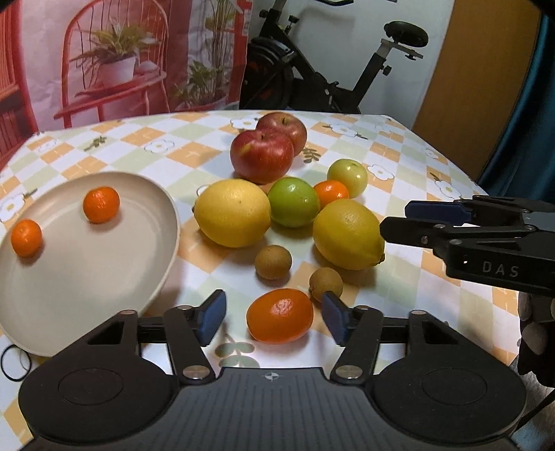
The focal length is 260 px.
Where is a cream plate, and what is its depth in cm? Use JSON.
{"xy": [89, 273], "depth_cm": 17.4}
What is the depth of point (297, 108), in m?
1.29
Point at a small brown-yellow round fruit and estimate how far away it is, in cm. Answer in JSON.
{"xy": [272, 262], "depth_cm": 19.0}
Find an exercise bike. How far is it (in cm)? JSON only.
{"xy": [270, 85], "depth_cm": 122.7}
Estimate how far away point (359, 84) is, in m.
1.01
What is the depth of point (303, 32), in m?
1.18
